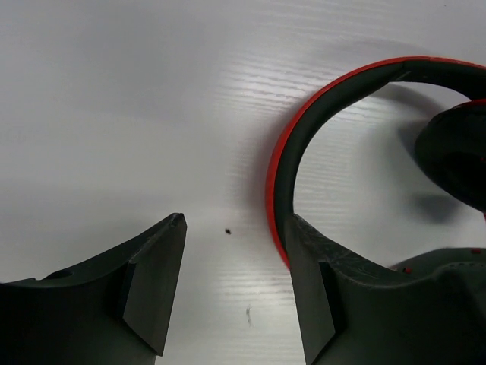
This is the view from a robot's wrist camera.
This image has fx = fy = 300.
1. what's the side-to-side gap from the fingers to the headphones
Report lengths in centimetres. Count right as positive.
12.6
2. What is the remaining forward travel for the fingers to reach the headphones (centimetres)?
4.5
